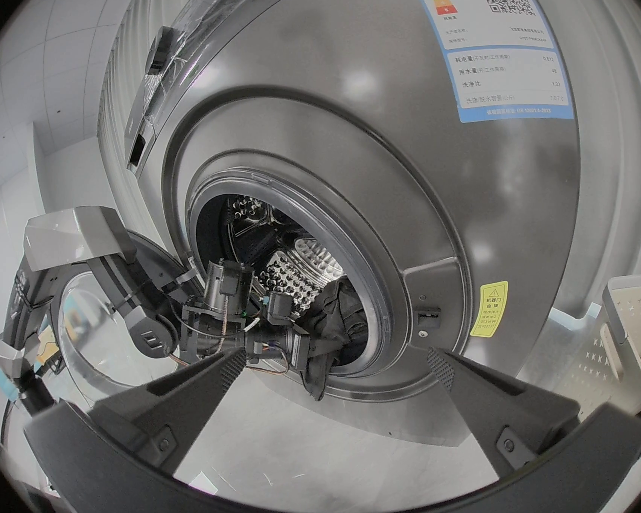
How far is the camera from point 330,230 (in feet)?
0.468

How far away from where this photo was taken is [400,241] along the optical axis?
12.4 centimetres

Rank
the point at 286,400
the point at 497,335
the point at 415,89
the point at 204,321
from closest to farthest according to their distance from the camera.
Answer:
the point at 415,89 → the point at 497,335 → the point at 204,321 → the point at 286,400

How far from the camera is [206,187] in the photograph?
0.188m

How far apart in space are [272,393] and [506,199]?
2.476ft

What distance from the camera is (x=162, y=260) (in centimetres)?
30.6

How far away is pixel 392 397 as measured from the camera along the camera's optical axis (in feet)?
0.776

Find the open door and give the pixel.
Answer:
(90, 330)

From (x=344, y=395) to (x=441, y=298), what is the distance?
0.940 feet

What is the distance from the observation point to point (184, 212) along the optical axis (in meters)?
0.257

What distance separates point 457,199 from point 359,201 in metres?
0.060

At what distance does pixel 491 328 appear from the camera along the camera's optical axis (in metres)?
0.110

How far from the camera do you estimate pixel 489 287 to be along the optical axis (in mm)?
99

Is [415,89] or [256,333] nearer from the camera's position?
[415,89]

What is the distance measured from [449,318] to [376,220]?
0.095m

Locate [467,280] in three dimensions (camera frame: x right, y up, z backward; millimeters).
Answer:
(94, -16, -106)

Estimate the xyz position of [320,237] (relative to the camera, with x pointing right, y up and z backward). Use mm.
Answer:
(0, 14, -148)

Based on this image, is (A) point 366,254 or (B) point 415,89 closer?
(B) point 415,89
